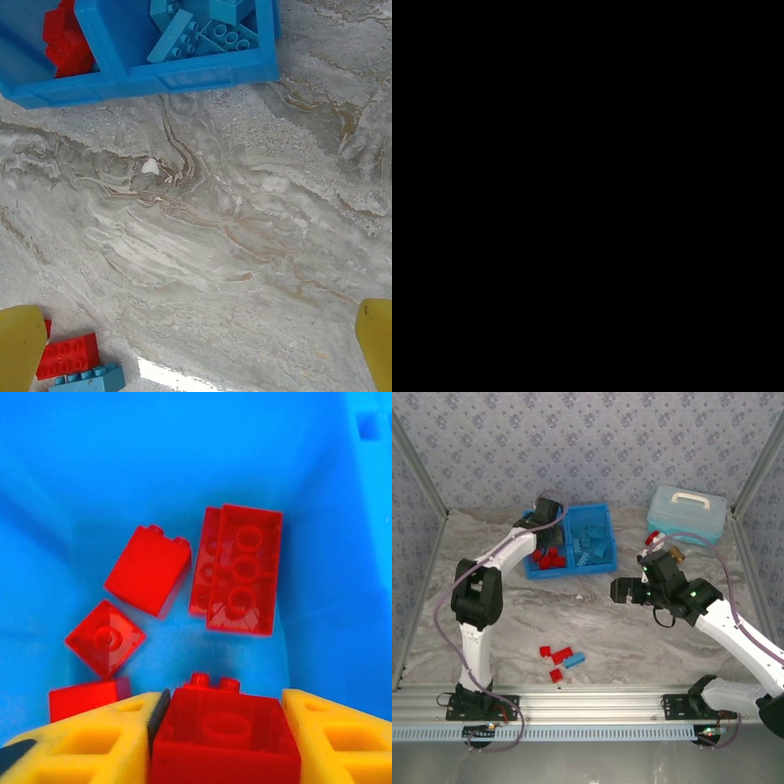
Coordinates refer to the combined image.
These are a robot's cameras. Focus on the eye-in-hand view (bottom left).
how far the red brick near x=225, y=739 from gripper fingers Roughly 2.2 cm.
